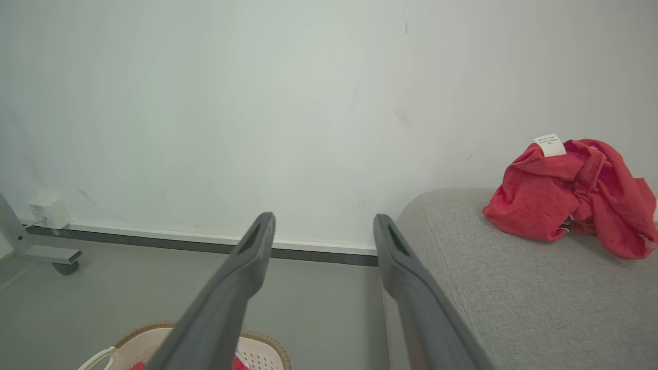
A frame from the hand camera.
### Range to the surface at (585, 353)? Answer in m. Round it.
Roughly 0.19 meters from the viewpoint.

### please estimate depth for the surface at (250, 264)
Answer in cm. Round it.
Approximately 8 centimeters.

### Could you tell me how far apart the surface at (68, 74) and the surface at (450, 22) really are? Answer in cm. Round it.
Around 84 centimeters, point to point.

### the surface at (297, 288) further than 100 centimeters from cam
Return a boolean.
false

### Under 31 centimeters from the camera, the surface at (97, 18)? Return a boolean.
false

